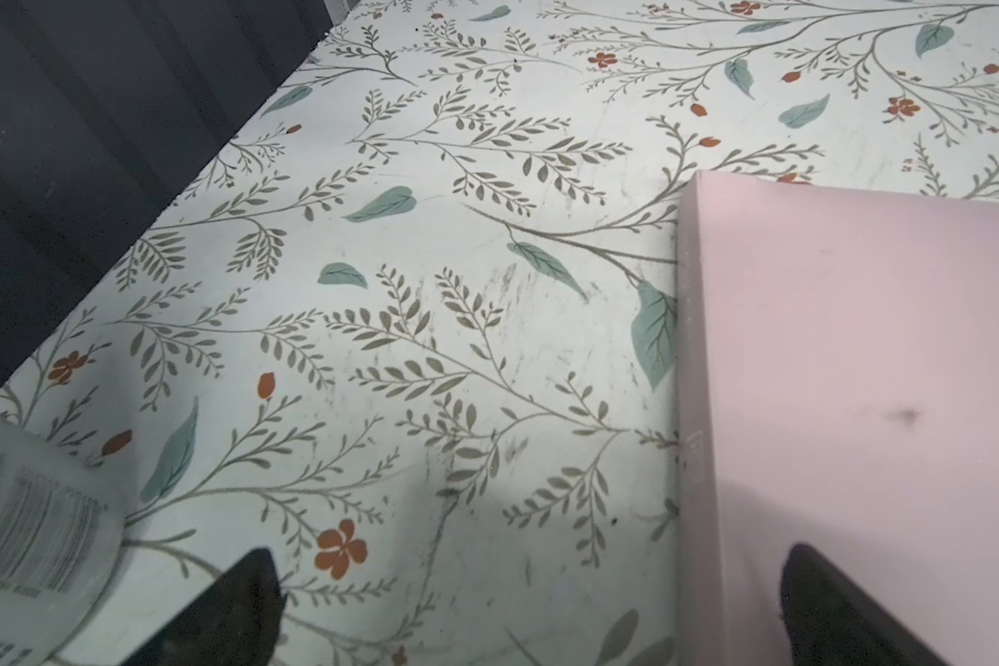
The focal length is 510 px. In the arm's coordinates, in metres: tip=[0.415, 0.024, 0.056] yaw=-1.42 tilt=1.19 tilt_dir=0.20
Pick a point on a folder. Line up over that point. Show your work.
Folder: pixel (978, 382)
Spot straight below the gripper: (545, 626)
Gap right in the picture ≈ 0.116 m
Gap up in the picture ≈ 0.045 m
Picture right, in the arm's axes = (cos(yaw), sin(yaw)) = (cos(-1.42), sin(-1.42)) = (0.150, -0.989)
Picture up, in the arm's axes = (-sin(yaw), cos(yaw)) = (0.989, 0.150)
Move = gap right × picture right + gap up × picture up = 0.116 × (0.150, -0.989) + 0.045 × (0.989, 0.150) = (0.062, -0.108) m
Target = tip + move = (0.415, 0.024) + (0.062, -0.108) = (0.477, -0.084) m
Length of the move = √(0.062² + (-0.108)²) = 0.125 m
Lined up before moving (within 0.02 m)? 0.125 ≥ 0.02, so no
